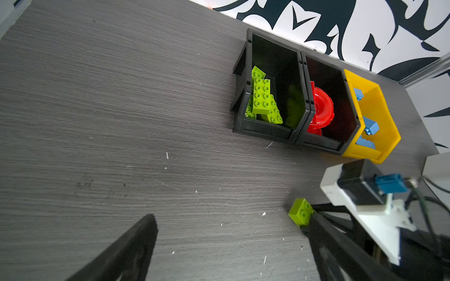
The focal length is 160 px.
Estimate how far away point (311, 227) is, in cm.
9.2
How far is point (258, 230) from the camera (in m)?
0.246
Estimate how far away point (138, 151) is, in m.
0.231
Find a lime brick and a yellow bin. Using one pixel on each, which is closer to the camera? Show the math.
Lime brick: at (261, 89), depth ~ 28.8 cm
Yellow bin: at (372, 108), depth ~ 39.0 cm
Comparison: 28.8 < 39.0
Answer: lime brick
